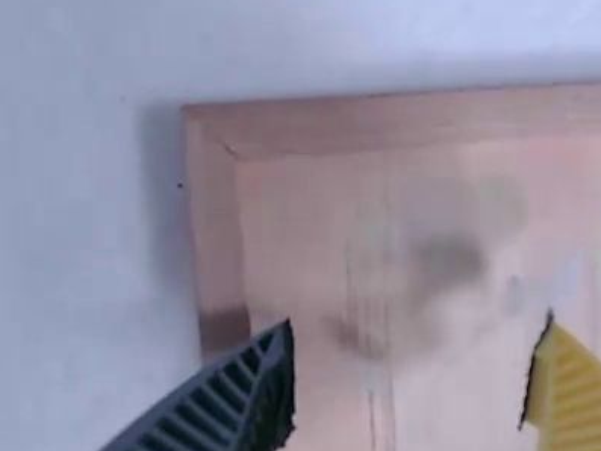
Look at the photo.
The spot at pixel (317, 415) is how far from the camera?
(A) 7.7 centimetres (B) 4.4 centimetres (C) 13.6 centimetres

(C)

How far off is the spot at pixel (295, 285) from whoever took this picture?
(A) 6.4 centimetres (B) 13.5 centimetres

(B)

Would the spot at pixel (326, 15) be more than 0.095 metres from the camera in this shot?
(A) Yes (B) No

(A)

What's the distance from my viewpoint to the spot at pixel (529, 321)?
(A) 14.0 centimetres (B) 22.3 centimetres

(A)

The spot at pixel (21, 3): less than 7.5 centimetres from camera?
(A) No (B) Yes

(A)

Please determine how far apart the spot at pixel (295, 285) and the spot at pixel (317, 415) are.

2.7 centimetres

